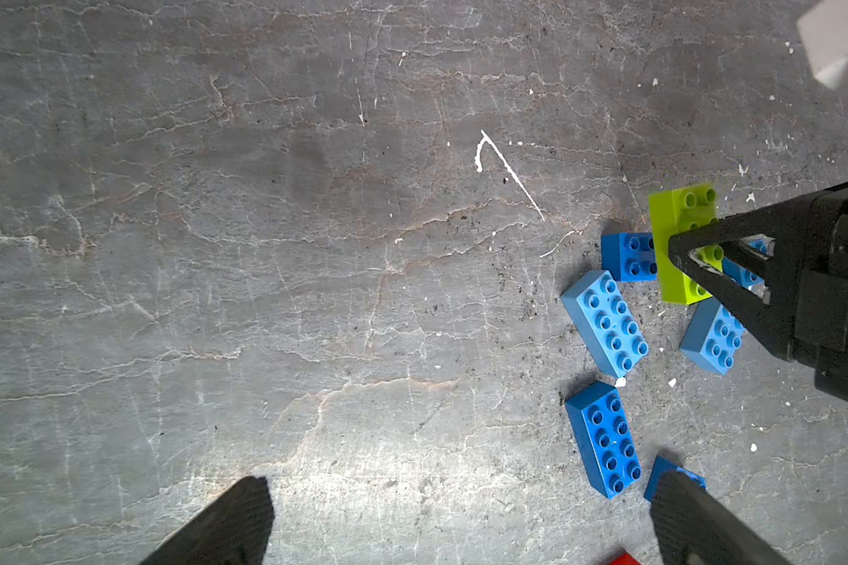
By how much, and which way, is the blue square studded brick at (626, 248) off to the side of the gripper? It comes to 113 mm to the right.
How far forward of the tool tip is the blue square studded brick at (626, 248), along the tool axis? 187 mm in the pointing direction.
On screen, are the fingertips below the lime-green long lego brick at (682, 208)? Yes.
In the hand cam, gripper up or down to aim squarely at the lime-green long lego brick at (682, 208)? Up from the camera's view.
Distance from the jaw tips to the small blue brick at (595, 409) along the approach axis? 133 mm or so.
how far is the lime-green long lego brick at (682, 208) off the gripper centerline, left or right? My estimate is 127 mm to the right.
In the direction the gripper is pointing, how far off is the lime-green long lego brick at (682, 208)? 158 mm or so.
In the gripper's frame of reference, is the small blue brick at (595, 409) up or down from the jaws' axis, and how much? It's 102 mm down.
